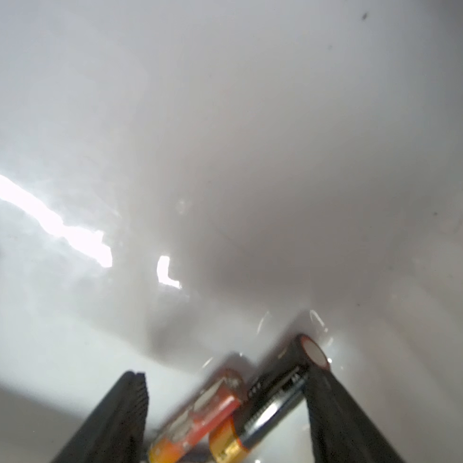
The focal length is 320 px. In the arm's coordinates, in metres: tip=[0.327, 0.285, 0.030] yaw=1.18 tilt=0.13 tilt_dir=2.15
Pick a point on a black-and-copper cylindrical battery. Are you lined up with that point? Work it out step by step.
Black-and-copper cylindrical battery: at (277, 389)
Going straight down, the gripper lands at: (227, 356)
Gap right in the image ≈ 0.016 m
Gap up in the image ≈ -0.011 m
Image right, in the arm's axes = (cos(yaw), sin(yaw)) = (cos(1.18), sin(1.18)) = (0.381, 0.925)
Image up, in the arm's axes = (-sin(yaw), cos(yaw)) = (-0.925, 0.381)
Move = gap right × image right + gap up × image up = 0.016 × (0.381, 0.925) + (-0.011) × (-0.925, 0.381) = (0.016, 0.011) m
Goal = tip + move = (0.327, 0.285) + (0.016, 0.011) = (0.343, 0.296) m
Length of the move = √(0.016² + 0.011²) = 0.019 m
Lined up (within 0.02 m)? 0.019 < 0.02, so yes
